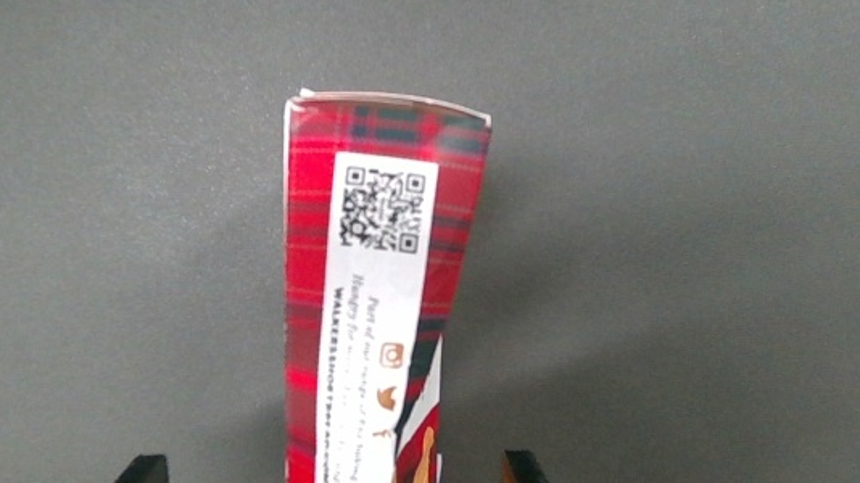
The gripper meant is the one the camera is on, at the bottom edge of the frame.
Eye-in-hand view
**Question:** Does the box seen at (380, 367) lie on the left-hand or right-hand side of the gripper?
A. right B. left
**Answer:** A

